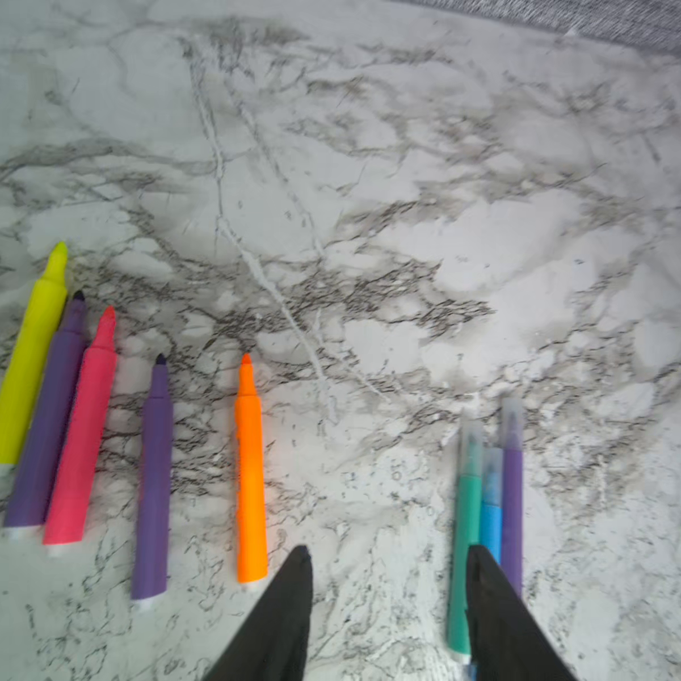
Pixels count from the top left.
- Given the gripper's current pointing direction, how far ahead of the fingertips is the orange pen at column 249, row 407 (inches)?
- Roughly 4.8 in ahead of the tips.
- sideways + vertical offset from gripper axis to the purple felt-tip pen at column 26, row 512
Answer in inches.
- It's 6.8 in left and 2.4 in down in the gripper's frame.
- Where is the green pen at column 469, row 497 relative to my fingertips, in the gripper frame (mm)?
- The TCP reaches the green pen at column 469, row 497 after a tool-frame translation of 55 mm right, 106 mm down and 118 mm forward.
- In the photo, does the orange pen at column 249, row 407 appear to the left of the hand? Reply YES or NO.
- YES
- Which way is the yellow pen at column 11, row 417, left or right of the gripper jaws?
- Left, no doubt.
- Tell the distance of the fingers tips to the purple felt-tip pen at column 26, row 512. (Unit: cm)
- The purple felt-tip pen at column 26, row 512 is 19.4 cm away.
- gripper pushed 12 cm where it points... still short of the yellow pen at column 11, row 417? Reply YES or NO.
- NO
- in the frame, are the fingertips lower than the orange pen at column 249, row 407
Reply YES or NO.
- YES.
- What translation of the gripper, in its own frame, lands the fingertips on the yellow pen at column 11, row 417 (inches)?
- In the tool frame, the offset from the fingertips to the yellow pen at column 11, row 417 is 7.4 in left, 1.1 in down and 3.7 in forward.
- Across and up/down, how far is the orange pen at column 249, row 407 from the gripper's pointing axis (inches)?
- The in-plane displacement from the gripper axis to the orange pen at column 249, row 407 amounts to 3.1 in left and 1.7 in down.
